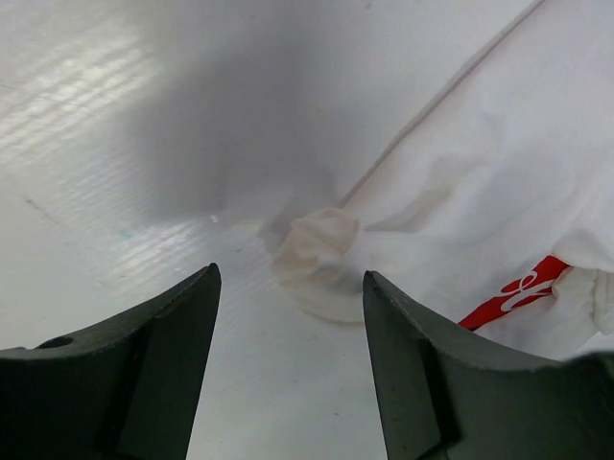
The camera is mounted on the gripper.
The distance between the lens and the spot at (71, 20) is 5.1 inches.
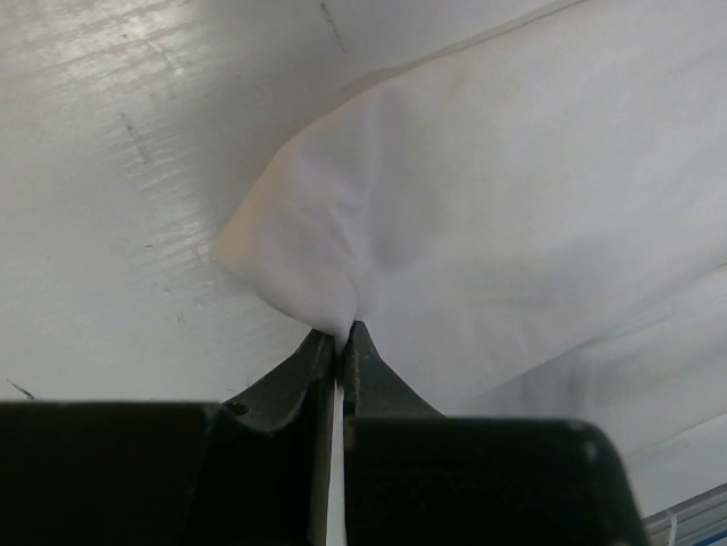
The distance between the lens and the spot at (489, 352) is 7.8 inches.
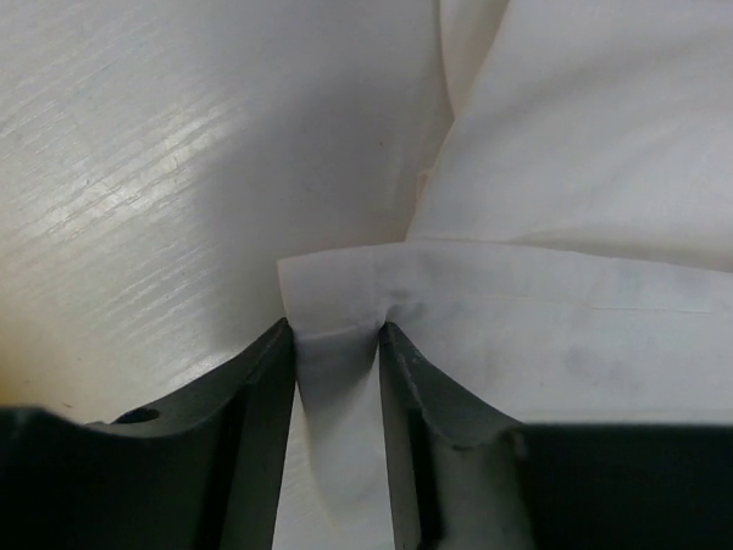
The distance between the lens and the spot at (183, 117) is 5.0 inches.
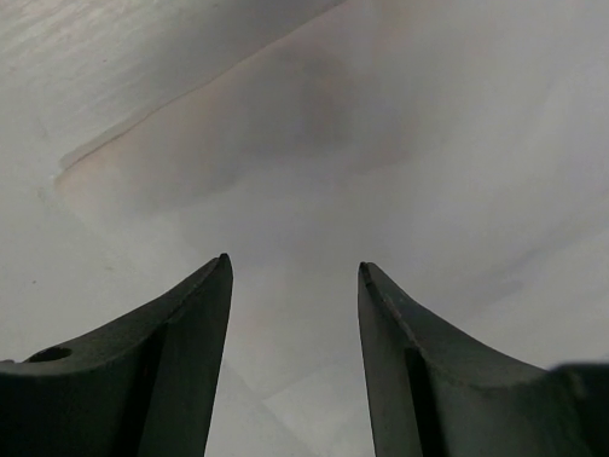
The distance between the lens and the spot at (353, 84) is 6.8 inches.
